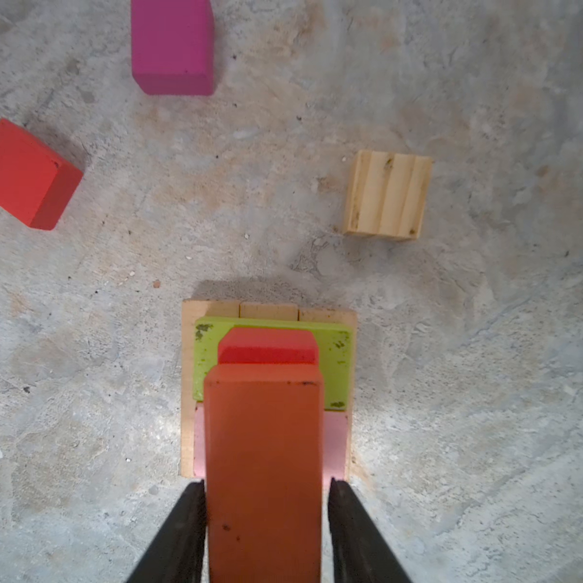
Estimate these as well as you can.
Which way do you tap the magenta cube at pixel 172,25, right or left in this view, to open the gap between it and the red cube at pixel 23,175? right
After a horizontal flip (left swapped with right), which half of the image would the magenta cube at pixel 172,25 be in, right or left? right
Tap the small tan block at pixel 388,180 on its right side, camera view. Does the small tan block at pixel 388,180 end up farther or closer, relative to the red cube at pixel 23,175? closer
